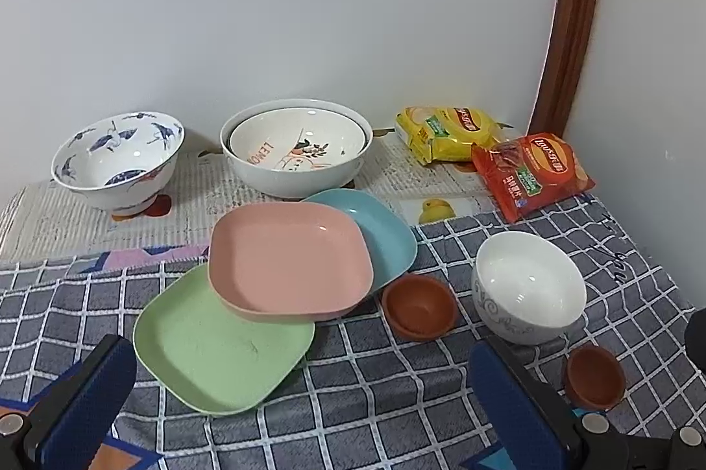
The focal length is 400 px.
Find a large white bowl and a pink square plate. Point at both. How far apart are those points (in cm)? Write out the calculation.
Large white bowl: at (121, 162), depth: about 53.2 cm
Pink square plate: at (279, 258), depth: about 38.6 cm
Offset in the image plane: about 27.2 cm
Depth offset = 53.2 - 38.6 = 14.6 cm
Total distance = sqrt(offset in the image plane^2 + depth offset^2) = sqrt(27.2^2 + 14.6^2) = 30.9 cm
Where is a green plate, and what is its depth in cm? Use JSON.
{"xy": [218, 361], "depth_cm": 33.6}
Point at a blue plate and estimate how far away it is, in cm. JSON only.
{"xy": [391, 240], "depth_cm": 43.1}
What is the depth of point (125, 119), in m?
0.52
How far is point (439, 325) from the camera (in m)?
0.35
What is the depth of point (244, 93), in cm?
56.9
